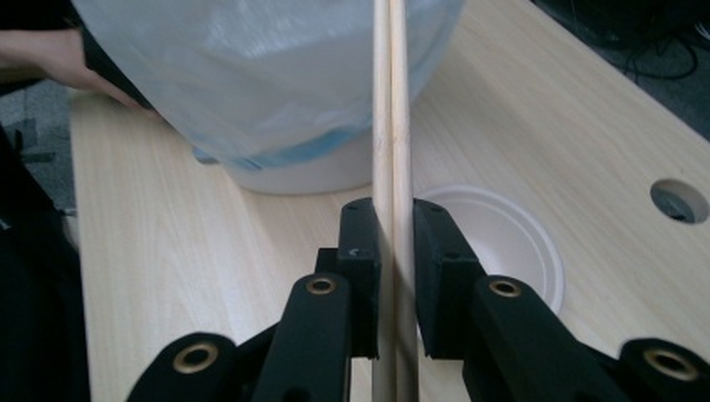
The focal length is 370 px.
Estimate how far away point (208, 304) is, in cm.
29.4
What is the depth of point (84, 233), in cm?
32.7
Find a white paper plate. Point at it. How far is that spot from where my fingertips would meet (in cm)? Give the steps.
Where the fingertips would meet: pixel (383, 222), depth ~ 11.2 cm
White paper plate: pixel (509, 238), depth ~ 29.3 cm
Ahead = object depth - fingertip depth = 29.3 - 11.2 = 18.1 cm
Right of the fingertips ~ 11.6 cm
Down from the fingertips ~ 2.4 cm
Distance = sqrt(ahead**2 + right**2 + down**2) = sqrt(18.1**2 + 11.6**2 + 2.4**2) = 21.6 cm
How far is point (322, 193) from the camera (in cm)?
34.7
